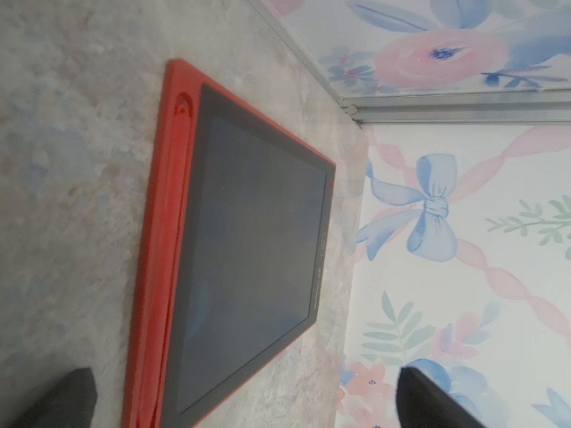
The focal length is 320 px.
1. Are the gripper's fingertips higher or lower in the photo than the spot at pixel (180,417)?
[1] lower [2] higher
[2]
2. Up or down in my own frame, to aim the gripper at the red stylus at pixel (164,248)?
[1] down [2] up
[2]
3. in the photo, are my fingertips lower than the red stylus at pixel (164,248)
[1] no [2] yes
[2]
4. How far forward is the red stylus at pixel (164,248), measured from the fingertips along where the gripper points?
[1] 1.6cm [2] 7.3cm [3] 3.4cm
[3]
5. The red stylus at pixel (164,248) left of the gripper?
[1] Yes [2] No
[1]
